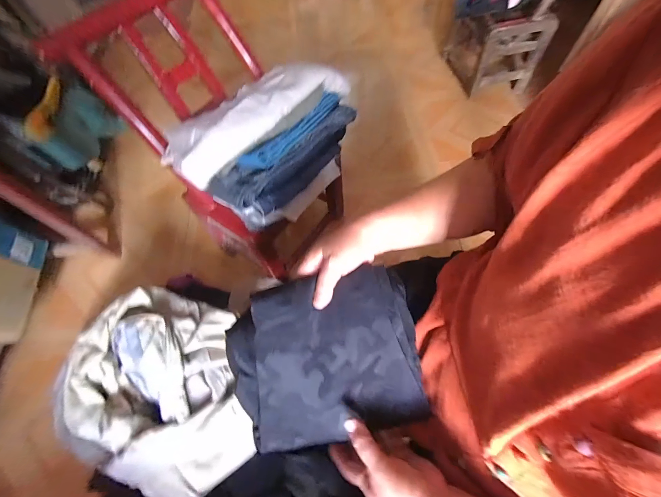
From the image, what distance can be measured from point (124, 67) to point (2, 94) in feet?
1.251

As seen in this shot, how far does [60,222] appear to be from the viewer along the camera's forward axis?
2.742ft

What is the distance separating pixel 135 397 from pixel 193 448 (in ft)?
0.609

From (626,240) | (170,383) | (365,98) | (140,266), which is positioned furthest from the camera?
(365,98)

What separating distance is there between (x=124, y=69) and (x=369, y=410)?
4.592ft

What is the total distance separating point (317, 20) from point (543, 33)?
3.731ft

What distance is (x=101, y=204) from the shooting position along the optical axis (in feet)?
3.765

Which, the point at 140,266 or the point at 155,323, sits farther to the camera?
the point at 140,266

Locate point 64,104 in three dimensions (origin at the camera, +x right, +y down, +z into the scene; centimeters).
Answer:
(-90.4, -48.7, 98.4)

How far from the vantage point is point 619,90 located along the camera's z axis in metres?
0.176

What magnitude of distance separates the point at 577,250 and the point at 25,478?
134.2cm

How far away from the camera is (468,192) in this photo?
1.243 ft

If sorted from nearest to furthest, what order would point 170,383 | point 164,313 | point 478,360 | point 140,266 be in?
point 478,360 < point 170,383 < point 164,313 < point 140,266

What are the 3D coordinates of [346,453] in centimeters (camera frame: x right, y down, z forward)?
(2.2, 27.1, 38.4)

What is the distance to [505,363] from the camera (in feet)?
0.798

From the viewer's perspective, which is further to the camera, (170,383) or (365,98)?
(365,98)

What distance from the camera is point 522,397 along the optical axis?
22.1 centimetres

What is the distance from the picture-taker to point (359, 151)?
3.951ft

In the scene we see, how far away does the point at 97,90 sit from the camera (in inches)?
22.09

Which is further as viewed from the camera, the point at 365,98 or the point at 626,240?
the point at 365,98

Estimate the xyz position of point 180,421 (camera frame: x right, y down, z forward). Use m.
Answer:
(-0.293, 0.338, 0.566)

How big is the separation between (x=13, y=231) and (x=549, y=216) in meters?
1.244

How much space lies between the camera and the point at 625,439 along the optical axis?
0.166m
